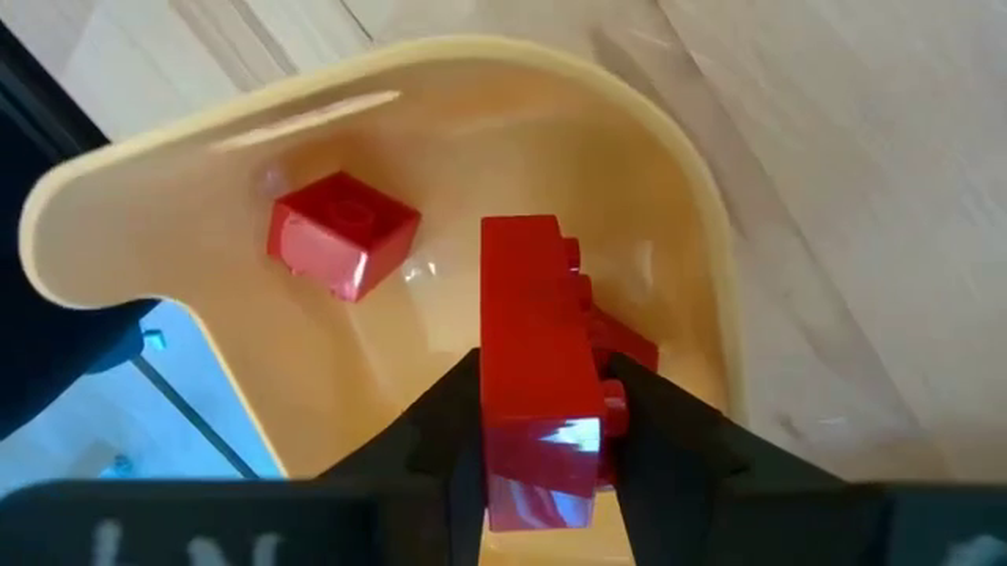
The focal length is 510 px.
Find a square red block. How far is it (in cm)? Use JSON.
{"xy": [342, 233], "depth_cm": 13.4}
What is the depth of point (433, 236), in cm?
16.2
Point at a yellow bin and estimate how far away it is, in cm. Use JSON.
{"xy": [142, 205], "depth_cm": 11.3}
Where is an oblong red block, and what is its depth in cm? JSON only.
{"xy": [532, 299], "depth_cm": 9.9}
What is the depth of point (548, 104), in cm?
13.7
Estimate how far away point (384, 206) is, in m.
0.15
